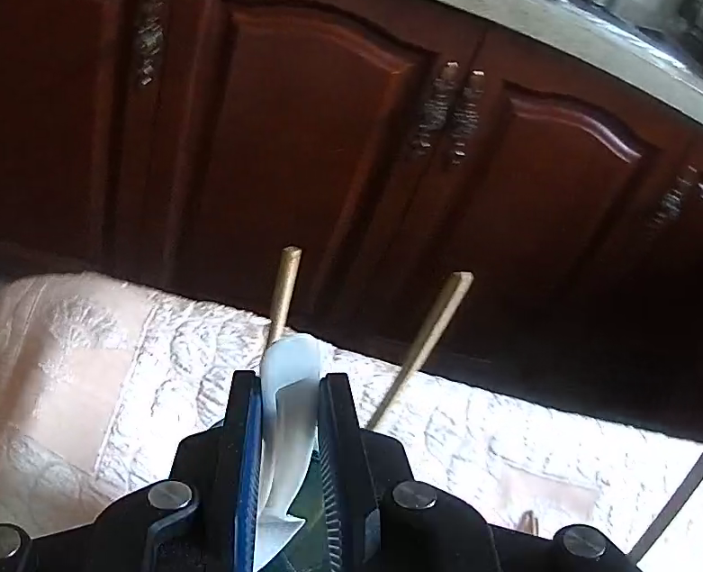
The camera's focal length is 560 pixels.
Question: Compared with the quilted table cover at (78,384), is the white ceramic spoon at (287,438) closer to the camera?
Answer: yes

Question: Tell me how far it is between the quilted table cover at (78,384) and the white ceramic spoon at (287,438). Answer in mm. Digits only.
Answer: 278

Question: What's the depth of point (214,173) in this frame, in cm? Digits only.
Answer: 80.5

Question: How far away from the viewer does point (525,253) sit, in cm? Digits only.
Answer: 89.9

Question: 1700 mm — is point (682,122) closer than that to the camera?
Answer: yes

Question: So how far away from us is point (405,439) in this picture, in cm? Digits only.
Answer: 40.1

